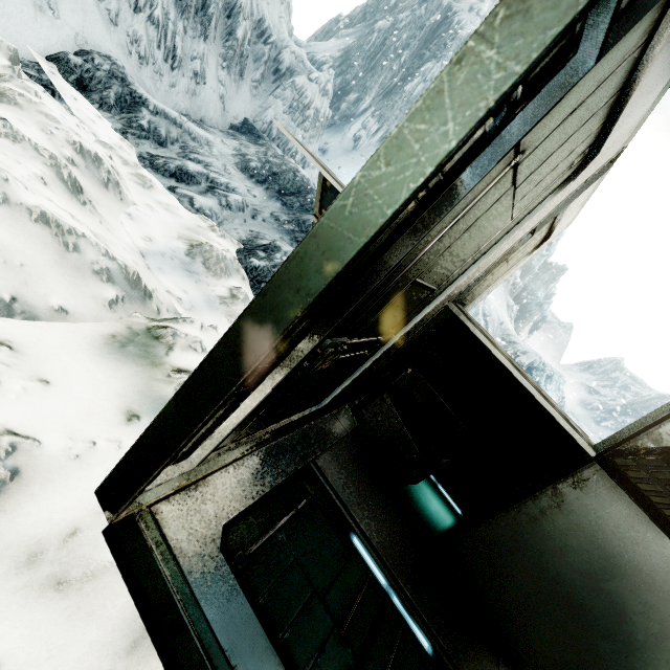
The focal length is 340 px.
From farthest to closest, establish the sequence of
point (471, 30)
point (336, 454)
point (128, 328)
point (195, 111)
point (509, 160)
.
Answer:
point (471, 30) > point (195, 111) > point (128, 328) > point (336, 454) > point (509, 160)

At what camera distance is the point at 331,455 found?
2533 mm

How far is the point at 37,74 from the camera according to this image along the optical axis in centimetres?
983

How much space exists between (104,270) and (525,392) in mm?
5855

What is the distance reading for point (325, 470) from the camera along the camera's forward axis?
237 centimetres

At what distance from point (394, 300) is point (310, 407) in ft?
3.87

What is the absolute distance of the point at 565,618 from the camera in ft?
7.15

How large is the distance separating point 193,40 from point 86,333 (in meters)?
17.2

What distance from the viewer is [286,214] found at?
44.8 ft

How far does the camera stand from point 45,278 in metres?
4.34

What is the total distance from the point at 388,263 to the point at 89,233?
620cm

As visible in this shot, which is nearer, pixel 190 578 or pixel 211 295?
pixel 190 578

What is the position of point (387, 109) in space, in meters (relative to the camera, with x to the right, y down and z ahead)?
(5.10, -21.76, 32.31)

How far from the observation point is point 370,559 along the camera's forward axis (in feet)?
6.86

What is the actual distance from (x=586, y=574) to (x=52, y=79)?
1526 cm

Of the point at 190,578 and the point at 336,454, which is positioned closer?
the point at 190,578

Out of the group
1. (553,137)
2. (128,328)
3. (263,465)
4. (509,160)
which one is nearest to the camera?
(509,160)

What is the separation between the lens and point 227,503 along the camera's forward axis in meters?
1.71

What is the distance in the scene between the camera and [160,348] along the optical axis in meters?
4.92

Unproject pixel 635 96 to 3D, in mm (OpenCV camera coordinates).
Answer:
(1119, -885, 1245)

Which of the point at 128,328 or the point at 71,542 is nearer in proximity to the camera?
the point at 71,542

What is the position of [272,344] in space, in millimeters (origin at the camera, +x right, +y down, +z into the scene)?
(-172, 27, 924)

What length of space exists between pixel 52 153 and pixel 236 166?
8.90m
